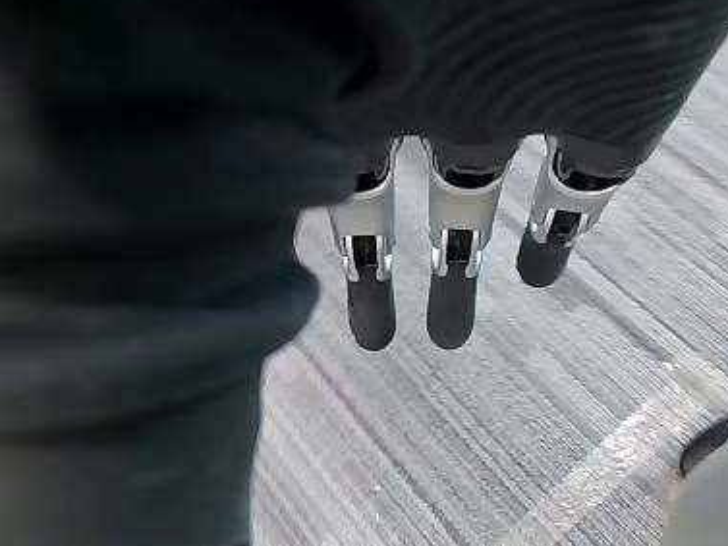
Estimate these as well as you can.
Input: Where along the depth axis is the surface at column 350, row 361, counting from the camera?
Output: 62.3 cm
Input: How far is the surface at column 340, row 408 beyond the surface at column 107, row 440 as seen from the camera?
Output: 56.0 cm
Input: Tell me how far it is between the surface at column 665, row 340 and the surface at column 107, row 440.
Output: 52.9 cm
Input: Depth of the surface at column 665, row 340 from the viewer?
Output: 49.3 cm
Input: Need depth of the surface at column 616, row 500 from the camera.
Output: 46.2 cm
